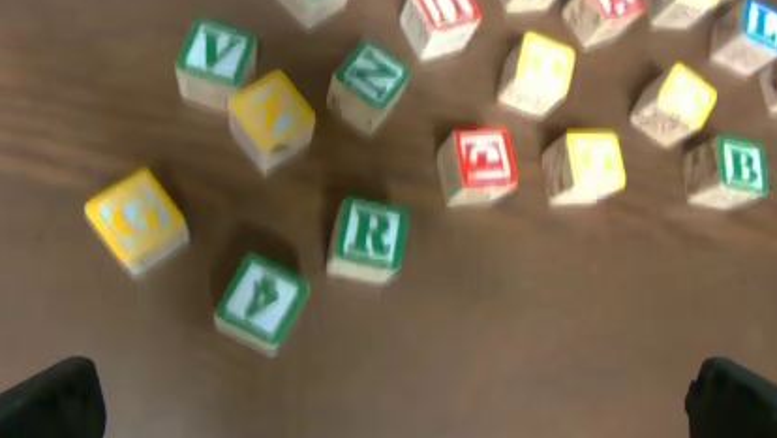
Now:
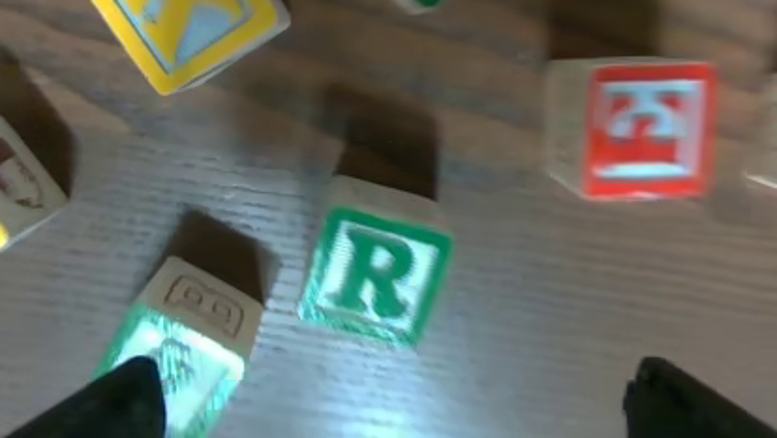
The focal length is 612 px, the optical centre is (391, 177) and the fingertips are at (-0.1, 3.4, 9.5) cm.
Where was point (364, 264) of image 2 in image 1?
[365, 226]
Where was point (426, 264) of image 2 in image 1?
[396, 224]
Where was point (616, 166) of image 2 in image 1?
[476, 173]
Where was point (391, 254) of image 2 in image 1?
[378, 220]
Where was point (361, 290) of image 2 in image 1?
[365, 241]
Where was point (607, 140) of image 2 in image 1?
[469, 162]
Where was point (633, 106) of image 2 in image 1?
[476, 147]
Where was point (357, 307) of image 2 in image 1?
[364, 250]
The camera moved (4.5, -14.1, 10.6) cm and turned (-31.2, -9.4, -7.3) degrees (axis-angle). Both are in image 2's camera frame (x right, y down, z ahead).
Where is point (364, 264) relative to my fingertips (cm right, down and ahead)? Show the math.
In image 1: (365, 226)
Lens distortion: small
Corrected for the turn = (365, 226) rotated by (31.2, 9.4, 7.3) degrees = (488, -128)
Parallax in y = -128 − 264 = -392 px
Pixels from centre = -128 − 177 = -305 px
Depth = (focal length × move down − pixels from centre × move ahead) ÷ parallax = (612 × (-14.1) − (-305) × 10.6) ÷ (-392) = (-8629.2 − (-3233)) ÷ (-392) = -5396.2 ÷ (-392) = 13.8 cm
Right of the camera = (x − centre x) × depth ÷ focal length = (364 − 391) × 13.8 ÷ 612 = -0.6 cm
Down from the camera = (y − centre y) × depth ÷ focal length = (264 − 177) × 13.8 ÷ 612 = 2.0 cm
Offset = (right, down, depth) − fingertips = (-0.6, 2.0, 13.8) − (-0.1, 3.4, 9.5) = (-0.5, -1.4, 4.3) cm
Between the fingers? no
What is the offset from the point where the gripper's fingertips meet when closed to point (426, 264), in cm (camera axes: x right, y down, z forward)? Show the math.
In image 1: (396, 224)
Lens distortion: small
Corrected for the turn = (396, 224) rotated by (31.2, 9.4, 7.3) degrees = (523, -127)
Parallax in y = -127 − 264 = -391 px
Pixels from centre = -127 − 177 = -304 px
Depth = (focal length × move down − pixels from centre × move ahead) ÷ parallax = (612 × (-14.1) − (-304) × 10.6) ÷ (-391) = (-8629.2 − (-3222.4)) ÷ (-391) = -5406.8 ÷ (-391) = 13.8 cm
Right of the camera = (x − centre x) × depth ÷ focal length = (426 − 391) × 13.8 ÷ 612 = 0.8 cm
Down from the camera = (y − centre y) × depth ÷ focal length = (264 − 177) × 13.8 ÷ 612 = 2.0 cm
Offset = (right, down, depth) − fingertips = (0.8, 2.0, 13.8) − (-0.1, 3.4, 9.5) = (0.9, -1.4, 4.3) cm
Between the fingers? no
